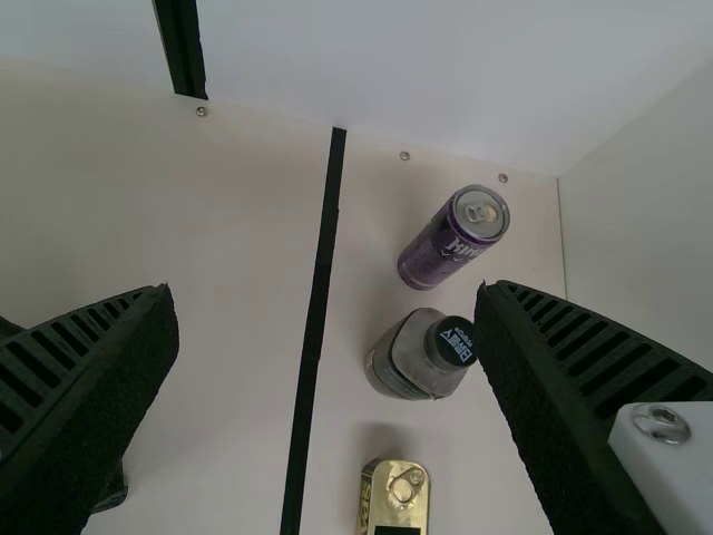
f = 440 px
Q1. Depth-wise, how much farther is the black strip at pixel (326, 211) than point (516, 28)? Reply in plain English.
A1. Around 10.9 centimeters deeper.

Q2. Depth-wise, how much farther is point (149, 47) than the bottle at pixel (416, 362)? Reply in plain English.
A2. Around 12.1 centimeters deeper.

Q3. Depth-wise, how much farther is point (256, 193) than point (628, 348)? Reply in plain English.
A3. Around 42.4 centimeters deeper.

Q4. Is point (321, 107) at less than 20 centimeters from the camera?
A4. no

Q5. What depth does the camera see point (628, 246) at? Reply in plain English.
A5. I'd estimate 47.5 centimeters.

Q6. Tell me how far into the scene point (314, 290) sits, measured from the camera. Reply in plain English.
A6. Roughly 48.0 centimeters from the viewpoint.

